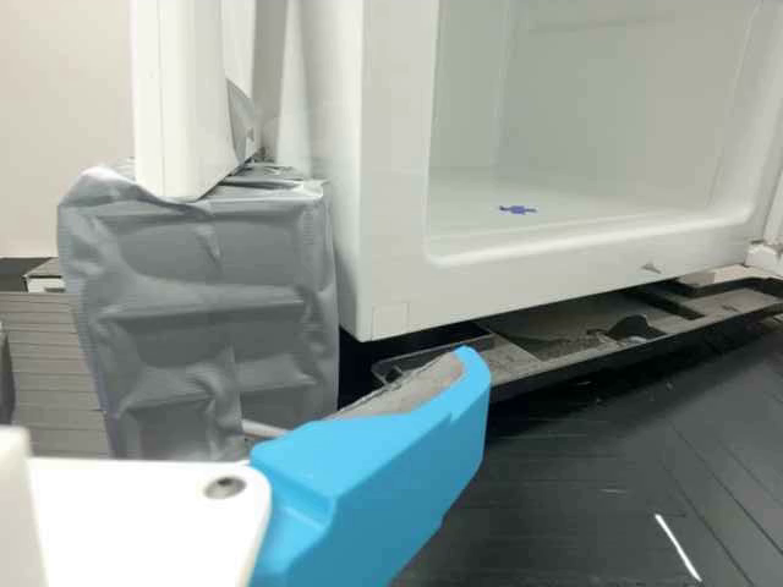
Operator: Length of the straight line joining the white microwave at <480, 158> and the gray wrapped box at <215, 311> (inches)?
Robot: 19.5
